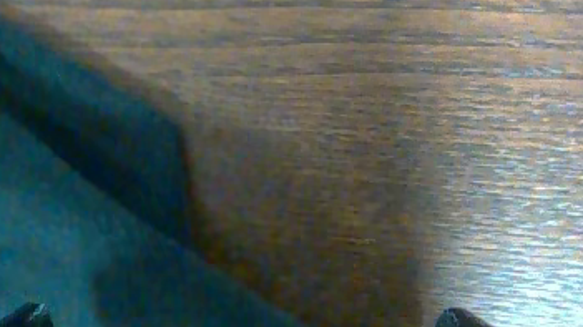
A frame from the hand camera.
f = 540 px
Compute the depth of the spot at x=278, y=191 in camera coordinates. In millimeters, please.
Somewhere near 115 mm.
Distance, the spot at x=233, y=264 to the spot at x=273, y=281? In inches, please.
Roughly 0.4 in in a straight line.
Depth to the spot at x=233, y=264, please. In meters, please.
0.116 m.
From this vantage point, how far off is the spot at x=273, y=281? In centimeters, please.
It's roughly 11.5 cm from the lens.
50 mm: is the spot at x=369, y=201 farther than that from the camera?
yes
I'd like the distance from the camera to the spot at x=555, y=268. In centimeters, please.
11.1 cm, roughly.
